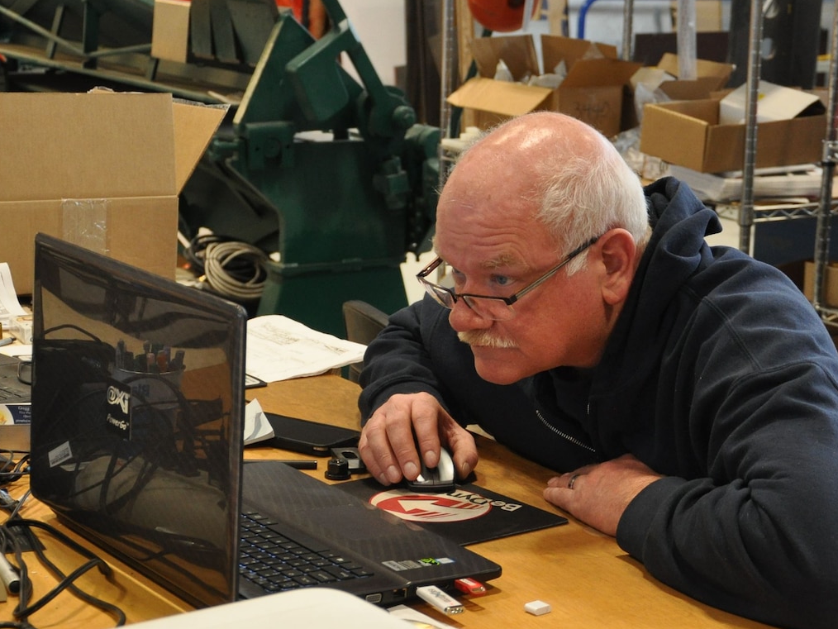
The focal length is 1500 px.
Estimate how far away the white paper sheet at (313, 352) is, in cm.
234.8
